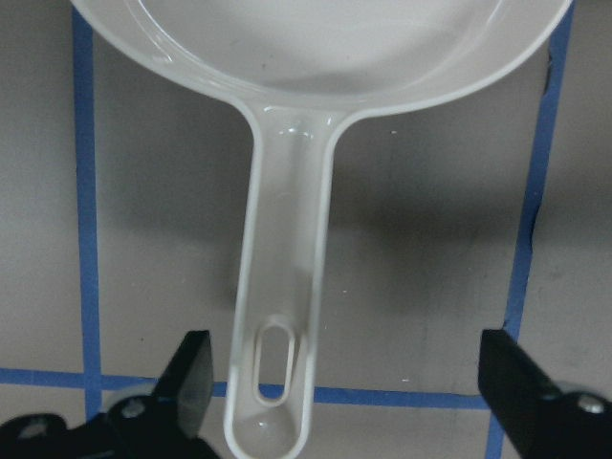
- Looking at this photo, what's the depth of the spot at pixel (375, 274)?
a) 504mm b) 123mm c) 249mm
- c
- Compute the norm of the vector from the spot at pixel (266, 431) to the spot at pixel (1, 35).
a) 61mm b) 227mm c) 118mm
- b
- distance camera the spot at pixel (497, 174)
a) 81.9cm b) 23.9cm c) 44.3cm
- b
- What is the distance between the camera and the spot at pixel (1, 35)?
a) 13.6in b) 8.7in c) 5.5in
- b
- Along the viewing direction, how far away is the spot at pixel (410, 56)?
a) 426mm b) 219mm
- b
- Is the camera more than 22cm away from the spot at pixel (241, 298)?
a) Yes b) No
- b
